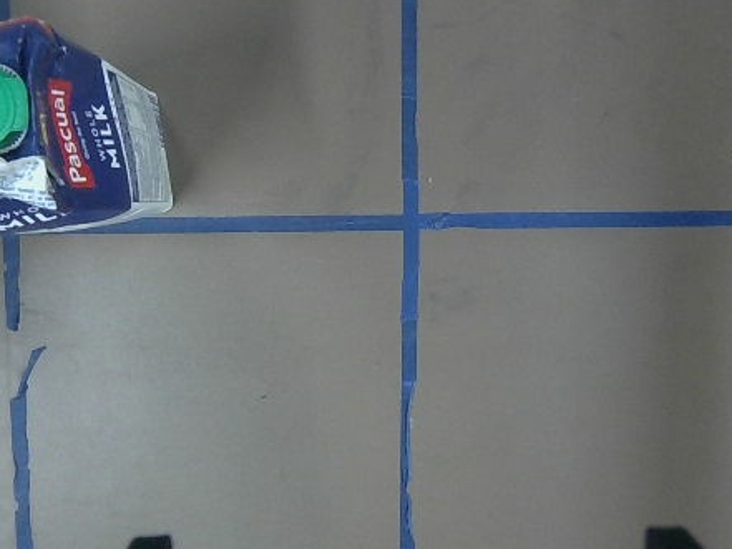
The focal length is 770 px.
depth of the point at x=658, y=453
1. 29 centimeters
2. 51 centimeters
3. 16 centimeters
2
How far does the camera sit from the point at x=268, y=77?
1. 46 centimeters
2. 32 centimeters
3. 22 centimeters
1
Camera-to-point at x=278, y=536 range?
1. 107 centimeters
2. 23 centimeters
3. 50 centimeters
4. 11 centimeters
3
